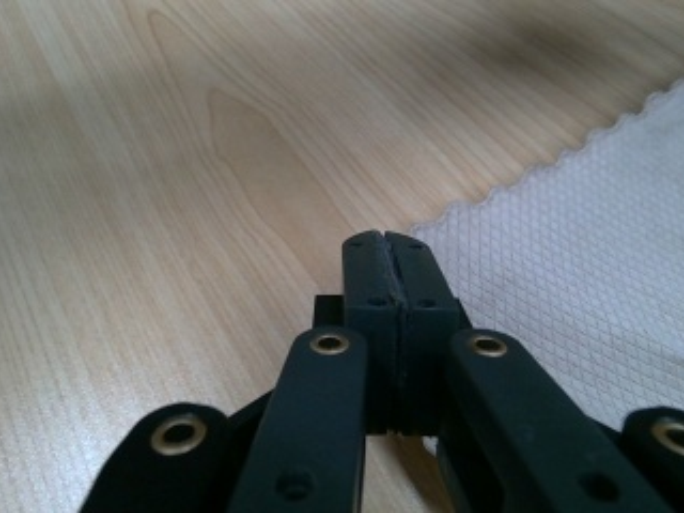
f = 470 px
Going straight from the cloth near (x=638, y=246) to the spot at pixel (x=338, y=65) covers 12.6cm.
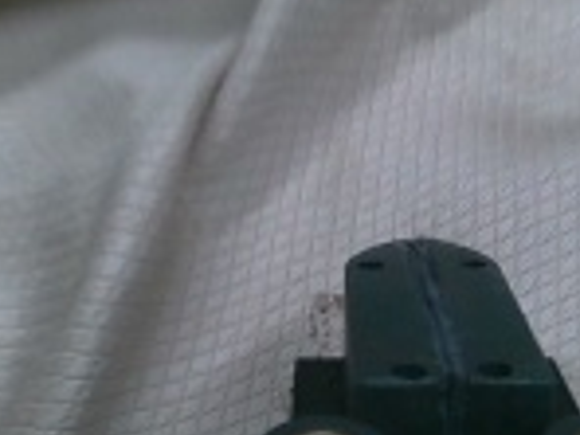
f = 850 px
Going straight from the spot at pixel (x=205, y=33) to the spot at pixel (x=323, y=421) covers 10.5cm.
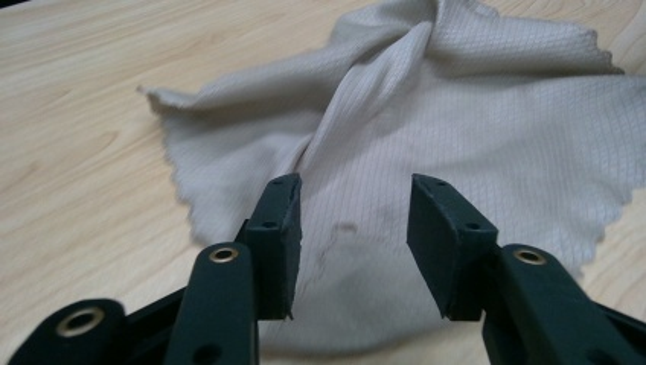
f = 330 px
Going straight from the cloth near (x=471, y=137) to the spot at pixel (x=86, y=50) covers 27.9cm.
